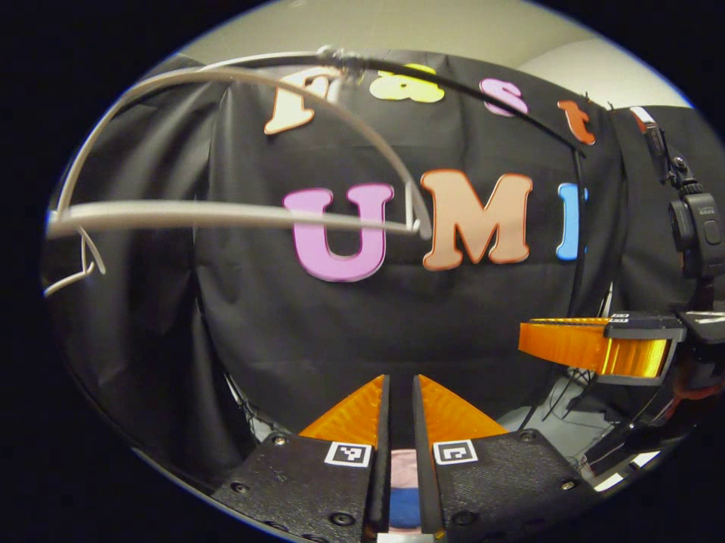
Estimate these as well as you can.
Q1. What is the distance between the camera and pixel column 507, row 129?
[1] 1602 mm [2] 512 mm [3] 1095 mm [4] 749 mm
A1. [2]

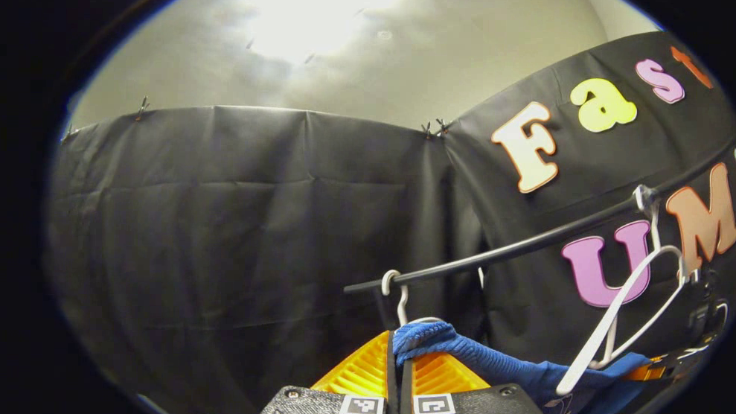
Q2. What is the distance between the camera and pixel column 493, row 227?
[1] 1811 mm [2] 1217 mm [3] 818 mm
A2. [3]

